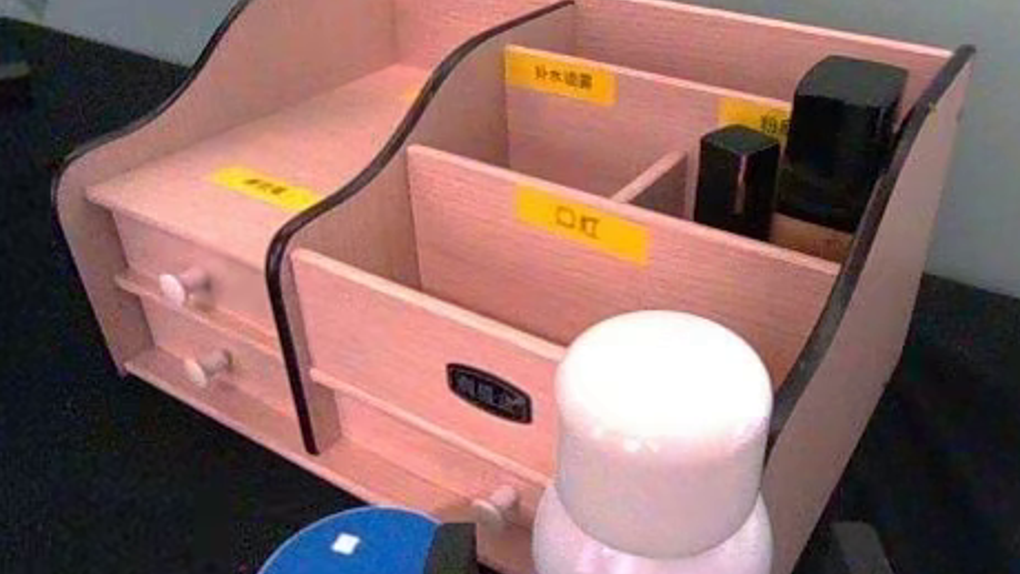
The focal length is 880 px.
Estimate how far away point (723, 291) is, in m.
0.26
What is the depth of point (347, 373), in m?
0.29
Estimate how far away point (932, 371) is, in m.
0.37
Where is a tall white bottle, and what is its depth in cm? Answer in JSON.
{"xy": [650, 524], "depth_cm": 13.4}
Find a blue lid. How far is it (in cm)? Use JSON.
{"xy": [360, 561], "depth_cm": 21.7}
